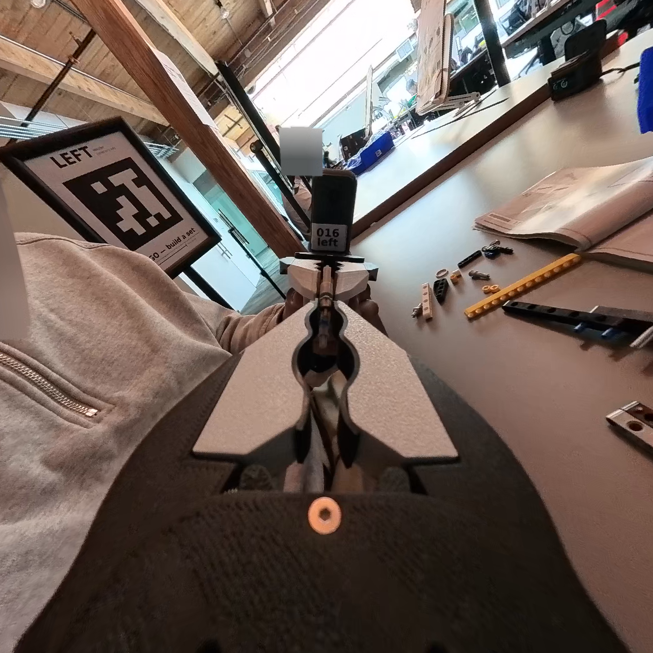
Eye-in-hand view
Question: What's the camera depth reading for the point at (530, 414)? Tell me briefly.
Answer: The camera is 178 mm from the point at (530, 414).

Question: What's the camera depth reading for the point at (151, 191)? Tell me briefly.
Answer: The camera is 614 mm from the point at (151, 191).

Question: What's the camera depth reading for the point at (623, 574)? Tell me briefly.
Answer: The camera is 113 mm from the point at (623, 574).

